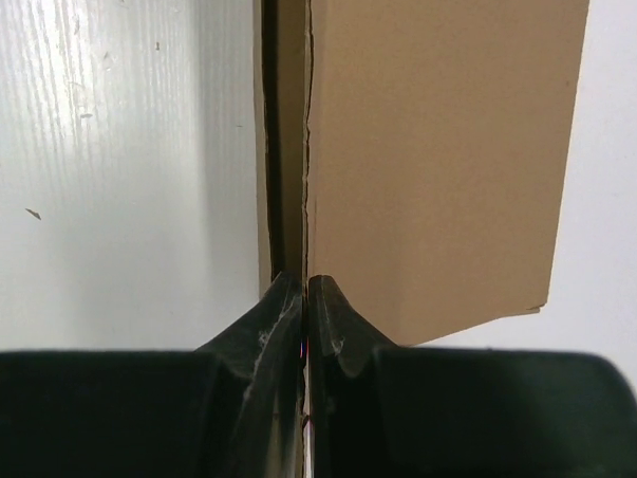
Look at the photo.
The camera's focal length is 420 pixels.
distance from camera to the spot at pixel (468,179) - 247 millimeters
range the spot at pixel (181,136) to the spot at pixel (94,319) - 128 millimeters
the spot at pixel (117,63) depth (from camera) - 230 millimeters
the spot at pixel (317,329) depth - 92 millimeters
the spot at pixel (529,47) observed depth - 250 millimeters
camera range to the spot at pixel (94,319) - 261 millimeters
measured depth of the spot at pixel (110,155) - 240 millimeters
